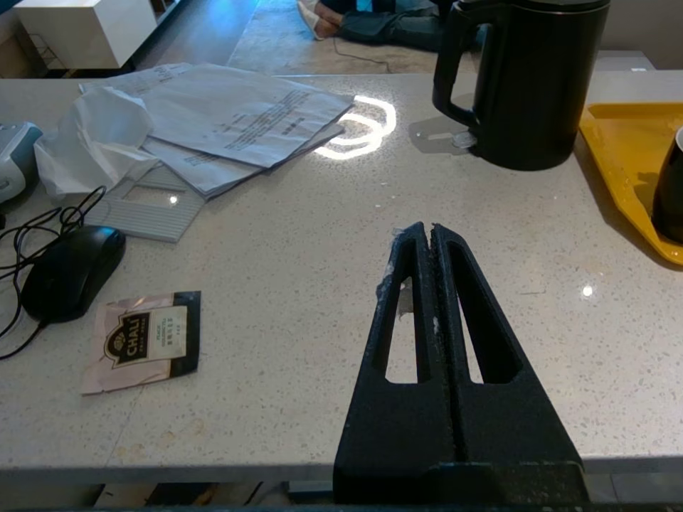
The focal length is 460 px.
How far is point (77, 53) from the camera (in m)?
2.328
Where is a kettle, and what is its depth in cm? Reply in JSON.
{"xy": [544, 33], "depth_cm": 45.1}
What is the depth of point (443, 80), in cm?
50.4
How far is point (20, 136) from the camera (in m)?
0.530
